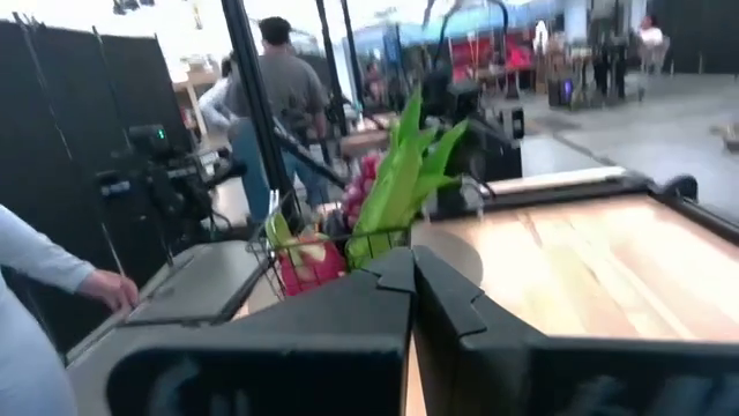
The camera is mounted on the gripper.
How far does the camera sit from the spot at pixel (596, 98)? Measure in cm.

494.4 centimeters

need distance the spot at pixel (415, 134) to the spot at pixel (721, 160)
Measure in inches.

140.9 inches

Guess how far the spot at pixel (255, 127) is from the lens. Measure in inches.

30.7 inches

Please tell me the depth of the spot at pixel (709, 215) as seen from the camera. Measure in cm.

55.1 centimeters

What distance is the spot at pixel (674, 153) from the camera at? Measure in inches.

119.7 inches

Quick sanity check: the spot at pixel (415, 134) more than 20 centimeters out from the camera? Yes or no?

Yes

